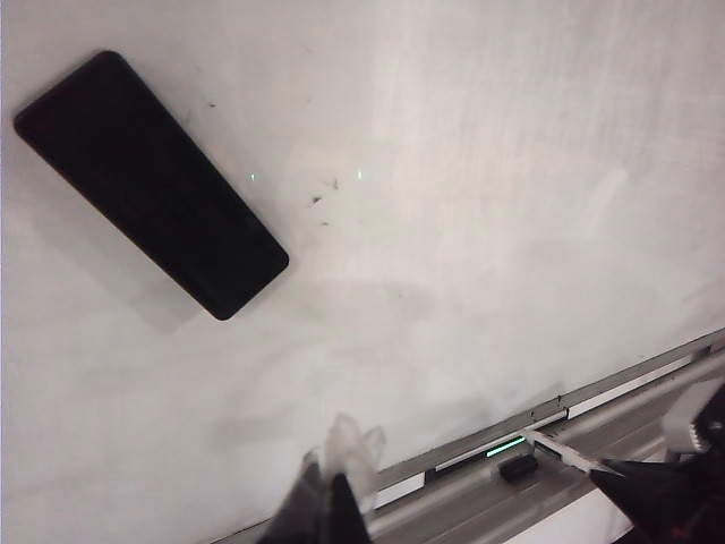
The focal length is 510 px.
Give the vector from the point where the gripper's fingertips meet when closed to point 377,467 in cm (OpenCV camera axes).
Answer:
(1.4, 11.1, 30.1)

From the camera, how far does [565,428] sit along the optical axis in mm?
512

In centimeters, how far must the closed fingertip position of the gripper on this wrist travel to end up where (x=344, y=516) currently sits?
1.4

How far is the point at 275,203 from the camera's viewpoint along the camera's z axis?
0.276 meters

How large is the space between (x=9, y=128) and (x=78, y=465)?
17.1cm

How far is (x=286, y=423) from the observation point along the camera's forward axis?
33.3 cm

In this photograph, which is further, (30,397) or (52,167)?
(30,397)

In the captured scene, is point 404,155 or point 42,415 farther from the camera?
point 404,155

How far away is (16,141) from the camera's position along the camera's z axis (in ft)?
0.680

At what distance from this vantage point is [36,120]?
19.6 centimetres

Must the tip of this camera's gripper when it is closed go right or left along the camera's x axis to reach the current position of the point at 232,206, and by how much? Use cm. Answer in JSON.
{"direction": "left", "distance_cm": 5.6}

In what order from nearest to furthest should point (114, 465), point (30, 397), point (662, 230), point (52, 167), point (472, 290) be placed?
1. point (52, 167)
2. point (30, 397)
3. point (114, 465)
4. point (472, 290)
5. point (662, 230)

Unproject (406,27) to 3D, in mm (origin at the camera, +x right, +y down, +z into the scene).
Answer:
(19, -134, 282)

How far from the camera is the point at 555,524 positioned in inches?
17.24

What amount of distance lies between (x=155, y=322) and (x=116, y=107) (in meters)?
0.109

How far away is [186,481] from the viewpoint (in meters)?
0.308

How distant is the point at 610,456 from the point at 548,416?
64 mm

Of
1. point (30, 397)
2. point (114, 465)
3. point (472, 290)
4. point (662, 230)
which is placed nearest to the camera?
point (30, 397)

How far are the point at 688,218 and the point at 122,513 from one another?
54.3 centimetres

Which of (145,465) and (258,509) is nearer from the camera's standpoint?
(145,465)

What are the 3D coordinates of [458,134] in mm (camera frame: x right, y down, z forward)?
(55, -88, 326)

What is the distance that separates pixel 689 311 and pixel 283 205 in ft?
1.717

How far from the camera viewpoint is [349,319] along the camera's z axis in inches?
13.00

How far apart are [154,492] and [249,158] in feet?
0.656

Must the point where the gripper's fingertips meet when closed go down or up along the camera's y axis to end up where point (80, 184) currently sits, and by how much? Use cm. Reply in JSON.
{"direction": "up", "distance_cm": 7.4}

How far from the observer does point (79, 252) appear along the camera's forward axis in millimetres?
234

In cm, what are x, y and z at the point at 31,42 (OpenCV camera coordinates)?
(-13.2, -8.9, 19.9)
